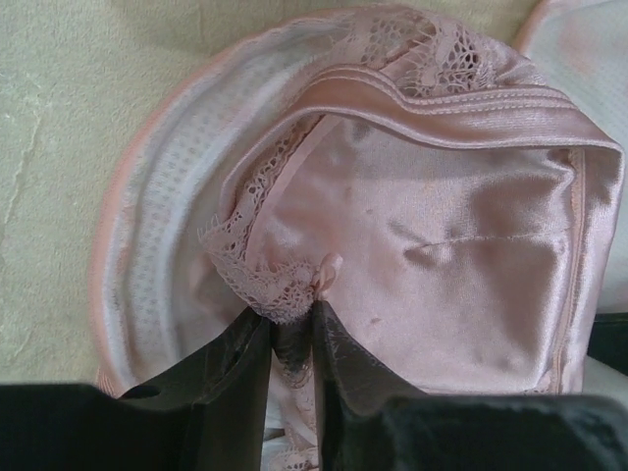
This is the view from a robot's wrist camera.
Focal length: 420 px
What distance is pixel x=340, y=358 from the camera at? 9.2 cm
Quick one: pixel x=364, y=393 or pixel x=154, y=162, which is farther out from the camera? pixel x=154, y=162
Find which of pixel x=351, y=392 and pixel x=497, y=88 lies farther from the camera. pixel x=497, y=88
